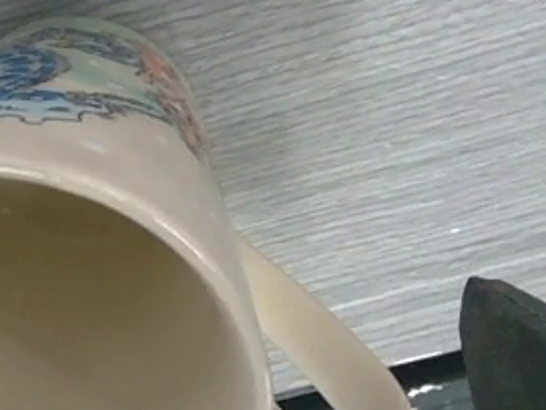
- camera range to the point at column 211, row 5: 0.250 m
- camera range to the point at column 378, row 368: 0.203 m
- camera range to the point at column 41, row 342: 0.213 m
- camera range to the point at column 442, row 338: 0.307 m
- camera range to the point at column 396, row 159: 0.276 m
